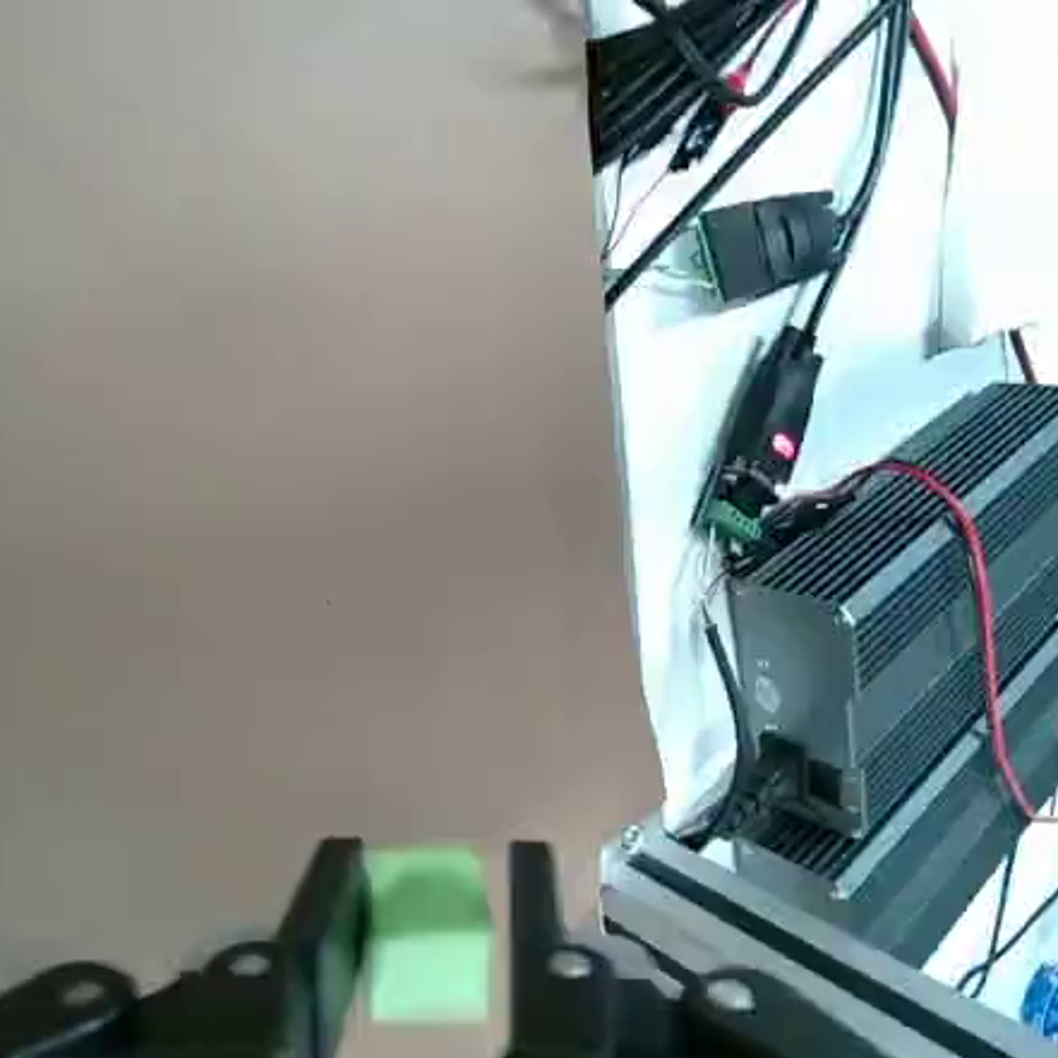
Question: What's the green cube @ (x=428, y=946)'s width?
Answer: 0.019m.

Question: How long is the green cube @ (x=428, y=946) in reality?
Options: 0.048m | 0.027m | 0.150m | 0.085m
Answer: 0.027m

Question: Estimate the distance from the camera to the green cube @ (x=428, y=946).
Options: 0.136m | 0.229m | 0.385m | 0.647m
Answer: 0.136m

